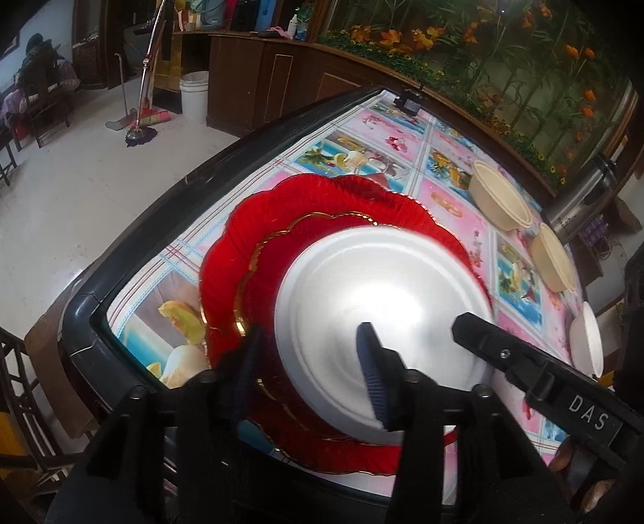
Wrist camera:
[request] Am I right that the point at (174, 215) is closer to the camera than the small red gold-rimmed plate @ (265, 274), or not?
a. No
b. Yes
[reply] a
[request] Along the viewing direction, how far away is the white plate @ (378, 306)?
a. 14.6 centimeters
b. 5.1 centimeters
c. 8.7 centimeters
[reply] a
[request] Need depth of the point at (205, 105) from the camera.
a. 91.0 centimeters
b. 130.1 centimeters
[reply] b
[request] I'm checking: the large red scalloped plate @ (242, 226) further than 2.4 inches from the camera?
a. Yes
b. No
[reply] a
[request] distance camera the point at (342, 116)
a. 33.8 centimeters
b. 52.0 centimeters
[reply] a
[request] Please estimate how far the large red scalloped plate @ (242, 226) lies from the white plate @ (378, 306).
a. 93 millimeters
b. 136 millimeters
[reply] a
